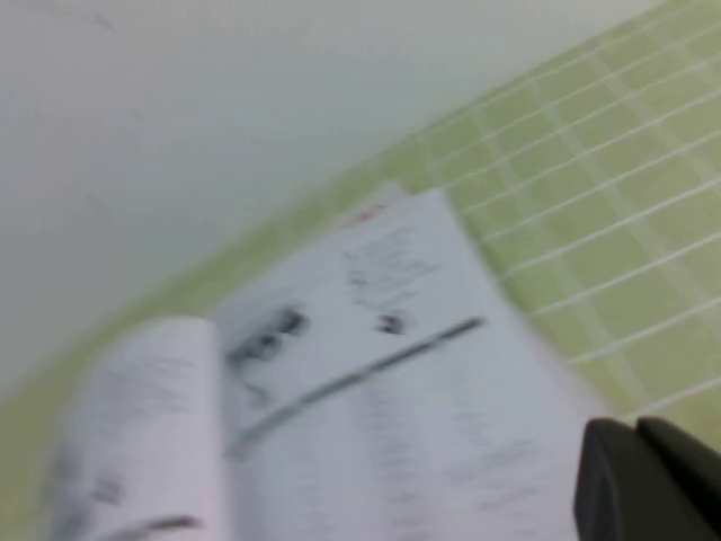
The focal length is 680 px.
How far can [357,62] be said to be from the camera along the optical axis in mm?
566

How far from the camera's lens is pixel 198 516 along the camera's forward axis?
401 mm

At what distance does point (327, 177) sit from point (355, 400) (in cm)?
29.3

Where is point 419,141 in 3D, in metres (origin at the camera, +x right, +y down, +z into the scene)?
(0.052, -0.124, 0.587)

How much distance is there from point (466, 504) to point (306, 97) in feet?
1.266

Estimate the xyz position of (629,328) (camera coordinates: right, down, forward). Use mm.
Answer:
(135, 21, 342)

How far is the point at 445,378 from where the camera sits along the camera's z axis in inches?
14.32

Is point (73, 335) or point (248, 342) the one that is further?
point (73, 335)

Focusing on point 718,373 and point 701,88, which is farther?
point 701,88

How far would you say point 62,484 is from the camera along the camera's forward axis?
49.0 centimetres

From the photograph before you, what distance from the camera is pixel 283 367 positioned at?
0.441 meters

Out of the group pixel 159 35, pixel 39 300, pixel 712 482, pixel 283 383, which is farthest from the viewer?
pixel 39 300

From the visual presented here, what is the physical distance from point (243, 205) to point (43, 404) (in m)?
0.270

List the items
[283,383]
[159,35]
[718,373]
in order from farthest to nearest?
1. [159,35]
2. [283,383]
3. [718,373]

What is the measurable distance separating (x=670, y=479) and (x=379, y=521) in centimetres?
24.4

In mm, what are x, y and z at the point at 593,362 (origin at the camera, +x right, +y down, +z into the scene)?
(116, 38, 339)

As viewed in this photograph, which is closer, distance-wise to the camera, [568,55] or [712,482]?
[712,482]

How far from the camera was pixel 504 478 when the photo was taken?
307 mm

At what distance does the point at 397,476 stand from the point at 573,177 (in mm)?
233

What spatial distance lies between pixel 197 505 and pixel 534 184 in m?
0.298

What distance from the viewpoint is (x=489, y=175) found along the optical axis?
49.8 centimetres

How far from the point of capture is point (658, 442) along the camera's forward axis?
104 millimetres

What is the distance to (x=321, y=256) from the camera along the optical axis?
51.0 cm
